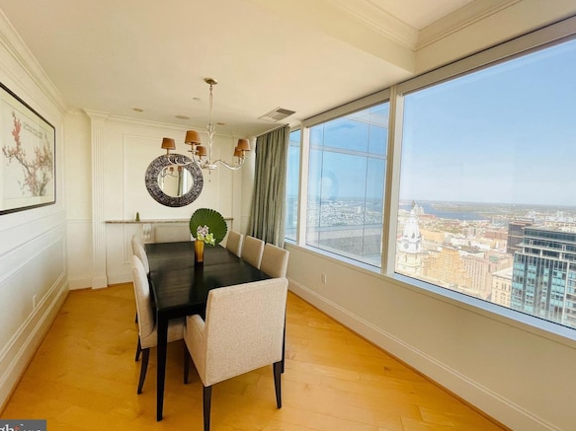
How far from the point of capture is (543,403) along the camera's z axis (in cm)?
159

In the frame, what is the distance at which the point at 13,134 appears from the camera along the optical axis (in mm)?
1914

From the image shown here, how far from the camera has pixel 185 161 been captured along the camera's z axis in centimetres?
425

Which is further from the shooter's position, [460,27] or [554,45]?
[460,27]

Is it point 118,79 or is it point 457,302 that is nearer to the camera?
point 457,302

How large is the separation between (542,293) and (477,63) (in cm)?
162

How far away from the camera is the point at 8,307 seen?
1.88 metres

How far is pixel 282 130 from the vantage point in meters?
3.88

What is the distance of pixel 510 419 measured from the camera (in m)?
1.72

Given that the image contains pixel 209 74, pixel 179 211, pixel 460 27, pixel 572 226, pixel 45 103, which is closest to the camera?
pixel 572 226

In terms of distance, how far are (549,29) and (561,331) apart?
1797mm

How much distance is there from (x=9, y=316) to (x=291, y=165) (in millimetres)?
3409

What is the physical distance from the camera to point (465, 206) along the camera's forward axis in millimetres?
2032

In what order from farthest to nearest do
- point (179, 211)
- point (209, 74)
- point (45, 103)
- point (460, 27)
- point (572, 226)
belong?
point (179, 211) → point (45, 103) → point (209, 74) → point (460, 27) → point (572, 226)

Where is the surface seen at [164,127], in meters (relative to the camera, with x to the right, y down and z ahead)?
(-1.98, -1.42, 4.08)

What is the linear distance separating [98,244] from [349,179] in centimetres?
366

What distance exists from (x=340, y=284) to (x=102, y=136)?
3.82m

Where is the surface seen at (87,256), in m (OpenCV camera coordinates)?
(-2.92, 0.60, 3.74)

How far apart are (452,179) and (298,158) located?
2.22 metres

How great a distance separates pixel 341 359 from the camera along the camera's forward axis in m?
2.37

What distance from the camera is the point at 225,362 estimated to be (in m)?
1.57

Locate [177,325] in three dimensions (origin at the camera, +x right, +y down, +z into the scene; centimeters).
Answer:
(-83, 83, 195)
